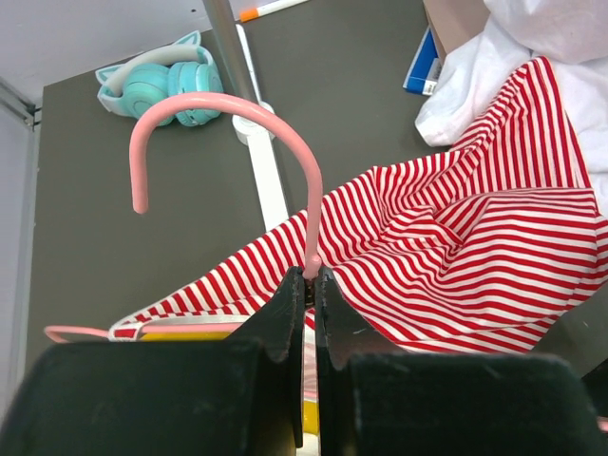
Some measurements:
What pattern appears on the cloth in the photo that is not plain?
Red and white stripes
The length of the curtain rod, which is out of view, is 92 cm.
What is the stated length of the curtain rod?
The stated length of the curtain rod is 92 cm.
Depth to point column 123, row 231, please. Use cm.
48.3 centimetres
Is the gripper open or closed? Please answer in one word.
Closed
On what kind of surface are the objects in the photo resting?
A flat, dark grey surface
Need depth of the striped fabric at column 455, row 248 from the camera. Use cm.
36.5 centimetres
